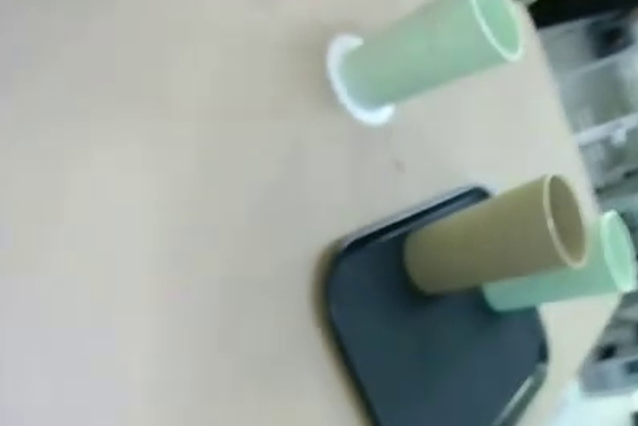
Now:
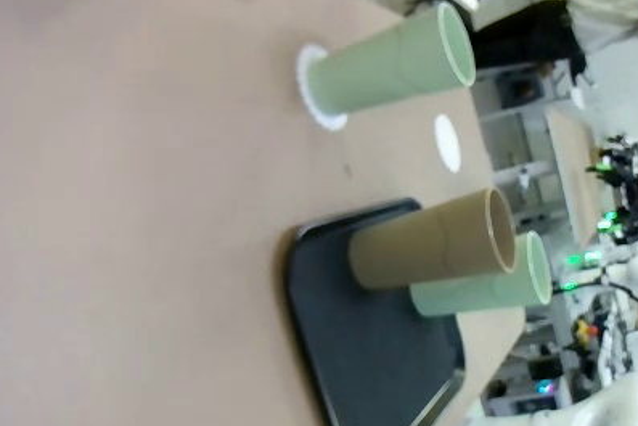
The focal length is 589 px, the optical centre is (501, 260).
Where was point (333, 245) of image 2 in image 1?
[384, 251]
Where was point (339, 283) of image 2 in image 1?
[396, 292]
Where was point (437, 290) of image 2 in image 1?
[510, 284]
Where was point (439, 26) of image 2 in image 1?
[471, 2]
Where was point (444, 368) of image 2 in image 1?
[526, 363]
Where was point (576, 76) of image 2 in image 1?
out of view
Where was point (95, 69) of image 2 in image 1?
[82, 114]
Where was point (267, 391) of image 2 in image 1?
[314, 423]
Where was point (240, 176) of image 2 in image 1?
[266, 195]
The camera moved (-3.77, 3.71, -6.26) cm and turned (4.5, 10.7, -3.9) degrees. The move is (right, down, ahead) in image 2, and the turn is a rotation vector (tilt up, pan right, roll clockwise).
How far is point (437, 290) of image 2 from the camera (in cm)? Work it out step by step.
Match in image 1: (510, 284)
Lens distortion: small
With the camera's turn undone = (510, 284) rotated by (-4.5, -10.7, 3.9) degrees = (395, 328)
Parallax in x = 395 - 437 = -42 px
Pixels from centre = 395 - 501 = -106 px
Depth = (focal length · move right - pixels from centre · move ahead) / parallax = (589 · (-3.77) - (-106) · (-6.26)) / (-42) = (-2220.53 - 663.56) / (-42) = -2884.09 / (-42) = 68.7 cm
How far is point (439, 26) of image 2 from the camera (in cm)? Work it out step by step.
Match in image 1: (471, 2)
Lens distortion: too large to triangulate
Depth by eye ≈ 51.9 cm
